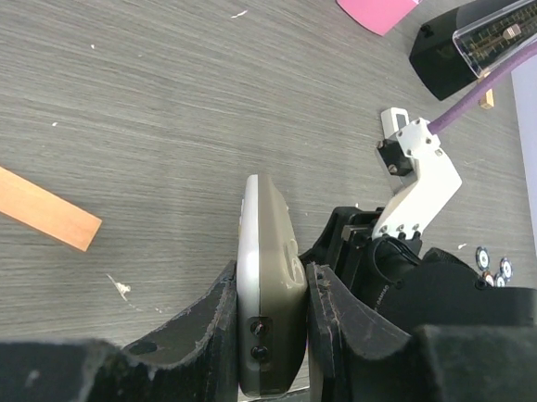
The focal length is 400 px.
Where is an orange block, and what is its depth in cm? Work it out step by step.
Pixel: (0, 189)
Edge pixels: (25, 224), (43, 189)
Size in the image = sqrt((43 - 25)^2 + (224 - 189)^2) = 39 px
True size ≈ 2.5 cm
Depth = focal length * true size / size in the image = 400 * 2.5 / 39 = 25.6 cm
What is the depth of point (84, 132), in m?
0.296
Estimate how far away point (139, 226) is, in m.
0.311
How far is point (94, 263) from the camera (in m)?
0.287
